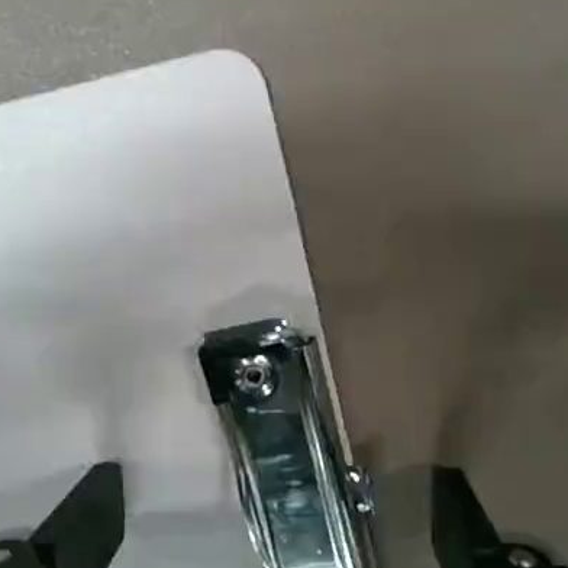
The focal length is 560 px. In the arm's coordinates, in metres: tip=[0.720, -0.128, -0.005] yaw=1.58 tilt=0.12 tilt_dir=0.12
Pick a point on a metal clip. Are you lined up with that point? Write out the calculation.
Metal clip: pixel (281, 478)
Going straight down, the gripper lands at: (281, 478)
Offset right in the picture ~ 0.001 m
Offset up in the picture ~ 0.010 m
Picture right, in the arm's axes = (cos(yaw), sin(yaw)) = (cos(1.58), sin(1.58)) = (-0.009, 1.000)
Picture up, in the arm's axes = (-sin(yaw), cos(yaw)) = (-1.000, -0.009)
Move = offset right * picture right + offset up * picture up = 0.001 * (-0.009, 1.000) + 0.010 * (-1.000, -0.009) = (-0.010, 0.001) m
New position = tip + move = (0.720, -0.128) + (-0.010, 0.001) = (0.710, -0.127) m
Distance to move = sqrt((-0.010)**2 + 0.001**2) = 0.010 m
Lined up (within 0.02 m)? 0.010 < 0.02, so yes
